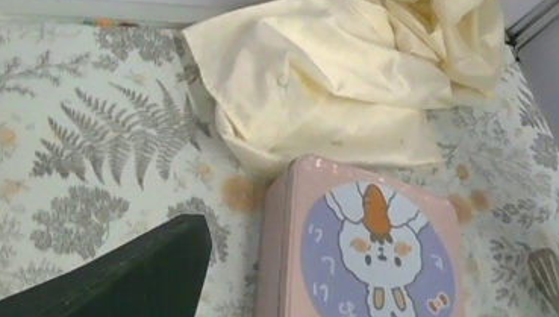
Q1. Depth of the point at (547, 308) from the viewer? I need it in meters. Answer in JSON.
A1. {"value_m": 0.722}

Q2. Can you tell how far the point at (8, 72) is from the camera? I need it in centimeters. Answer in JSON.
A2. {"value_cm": 56.8}

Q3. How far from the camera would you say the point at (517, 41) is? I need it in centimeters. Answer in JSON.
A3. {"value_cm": 98.4}

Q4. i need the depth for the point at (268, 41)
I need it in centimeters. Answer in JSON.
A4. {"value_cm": 63.6}

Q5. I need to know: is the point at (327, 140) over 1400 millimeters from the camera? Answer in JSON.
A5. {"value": false}

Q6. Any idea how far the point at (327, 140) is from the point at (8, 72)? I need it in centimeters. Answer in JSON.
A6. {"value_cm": 28.9}

